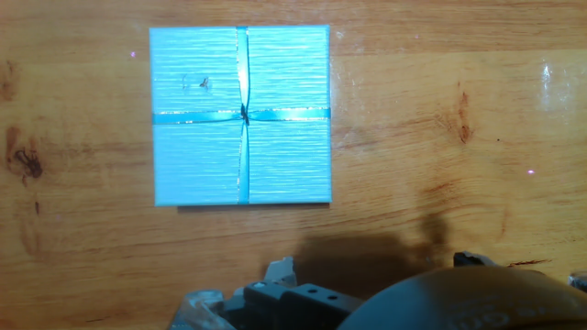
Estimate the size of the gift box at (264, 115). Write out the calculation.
Physical size ≈ 14.9 cm
Edge pixels: (152, 117), (329, 114)
Size in pixels = √((329 - 152)² + (117 - 114)²) = 177 px
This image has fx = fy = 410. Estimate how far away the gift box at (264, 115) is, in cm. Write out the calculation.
Depth = focal length · physical size / size in pixels = 410 · 14.9 / 177 = 34.5 cm
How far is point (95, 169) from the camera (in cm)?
42.8
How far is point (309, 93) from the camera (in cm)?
34.8
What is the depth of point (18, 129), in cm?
42.7
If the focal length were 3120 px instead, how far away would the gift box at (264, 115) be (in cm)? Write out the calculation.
Depth = focal length · physical size / size in pixels = 3120 · 14.9 / 177 = 262.6 cm
